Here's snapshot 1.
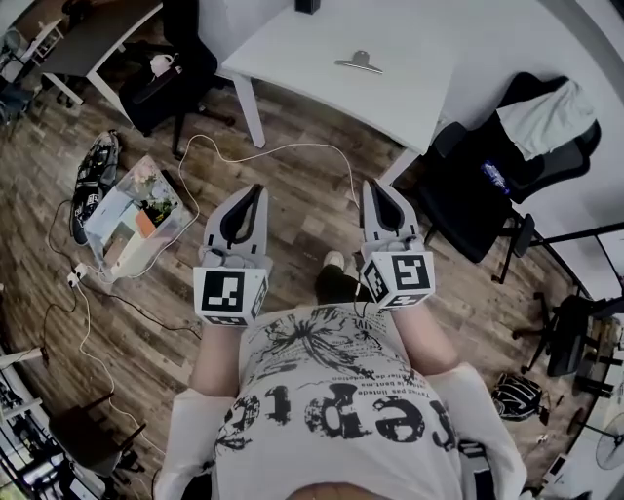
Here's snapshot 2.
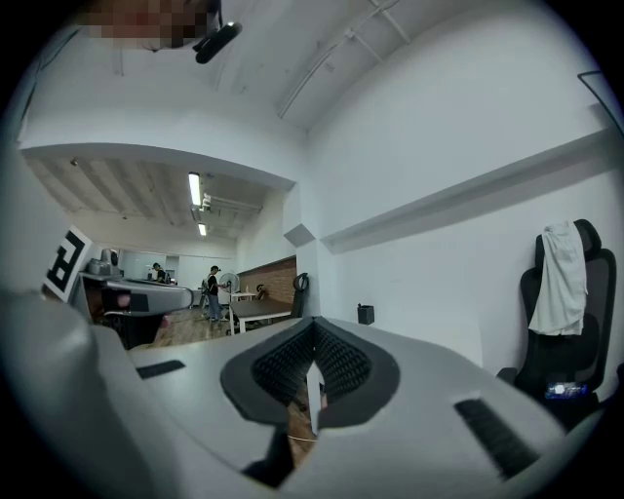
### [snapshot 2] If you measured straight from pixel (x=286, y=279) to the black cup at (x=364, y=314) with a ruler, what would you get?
Approx. 1.59 meters.

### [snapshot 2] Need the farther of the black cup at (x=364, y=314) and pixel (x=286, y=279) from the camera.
Pixel (x=286, y=279).

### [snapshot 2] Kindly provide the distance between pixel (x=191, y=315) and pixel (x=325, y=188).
Approx. 5.64 meters.

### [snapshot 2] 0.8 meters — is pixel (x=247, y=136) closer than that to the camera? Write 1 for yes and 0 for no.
0

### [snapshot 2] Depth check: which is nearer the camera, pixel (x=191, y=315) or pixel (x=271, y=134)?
Pixel (x=271, y=134).

